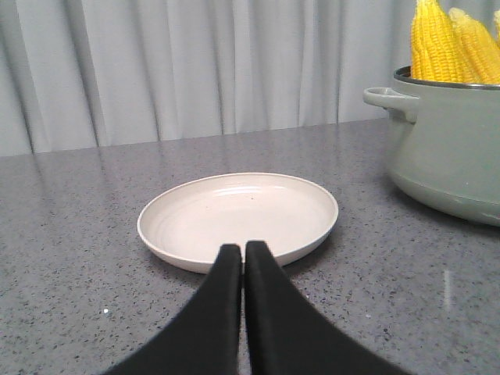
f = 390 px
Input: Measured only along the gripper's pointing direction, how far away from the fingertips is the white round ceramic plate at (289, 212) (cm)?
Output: ~26.7cm
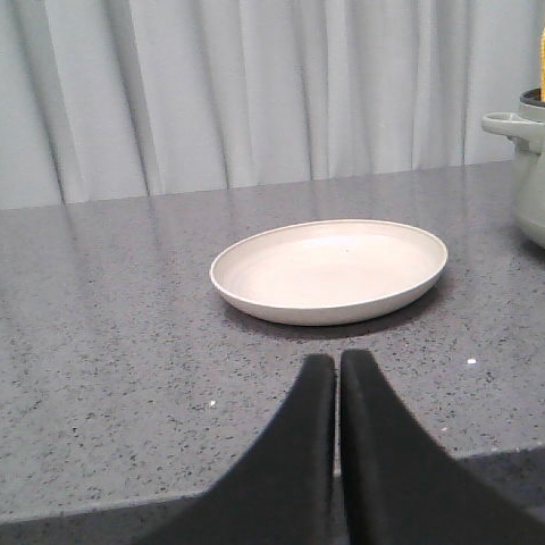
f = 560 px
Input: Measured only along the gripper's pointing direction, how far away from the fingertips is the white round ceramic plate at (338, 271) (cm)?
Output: ~35.2cm
